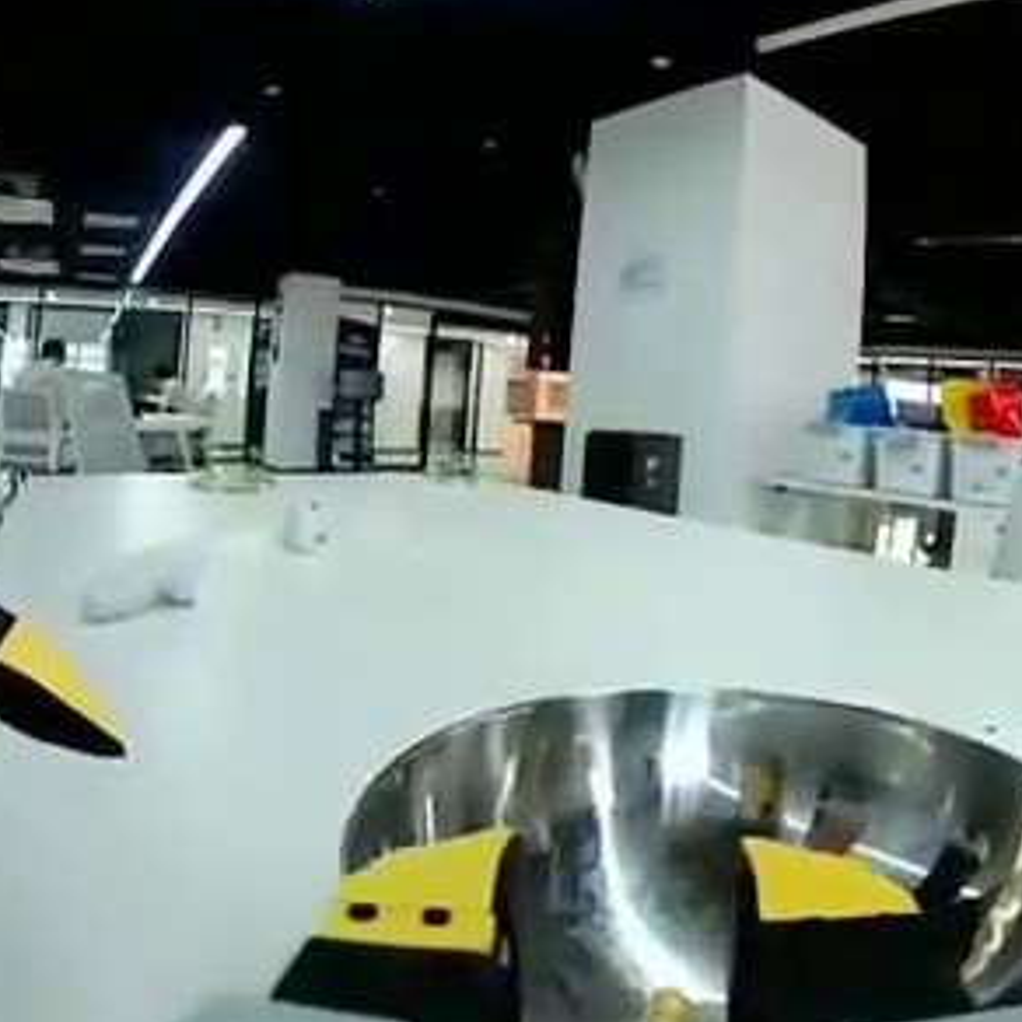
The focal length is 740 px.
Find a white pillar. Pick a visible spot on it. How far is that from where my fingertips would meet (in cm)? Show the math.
Where the fingertips would meet: at (685, 791), depth ≈ 12.8 cm
White pillar: at (719, 264), depth ≈ 291.2 cm
Forward = object depth - fingertip depth = 291.2 - 12.8 = 278.4 cm
Right of the fingertips ≈ 37.8 cm
Down from the fingertips ≈ -98.0 cm
Straight-line distance = √(forward² + right² + down²) = √(278.4² + 37.8² + (-98.0)²) = 297.6 cm
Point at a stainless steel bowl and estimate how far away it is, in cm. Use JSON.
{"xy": [628, 796], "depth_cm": 22.4}
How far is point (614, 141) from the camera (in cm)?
342.1
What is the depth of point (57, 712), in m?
0.16
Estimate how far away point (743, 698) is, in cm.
24.7
